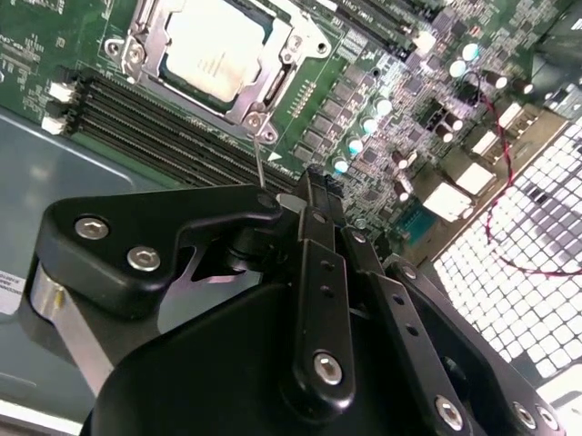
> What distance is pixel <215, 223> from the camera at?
Approx. 9.4 centimeters
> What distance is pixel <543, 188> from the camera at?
Approx. 16.7 centimeters
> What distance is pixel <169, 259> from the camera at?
Approx. 7.4 centimeters
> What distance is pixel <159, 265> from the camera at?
Approx. 7.2 centimeters
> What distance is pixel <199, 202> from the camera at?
Approx. 9.6 centimeters
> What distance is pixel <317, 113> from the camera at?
Approx. 20.3 centimeters
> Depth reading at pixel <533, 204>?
Approx. 16.7 centimeters
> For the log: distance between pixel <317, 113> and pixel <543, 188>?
Approx. 11.8 centimeters
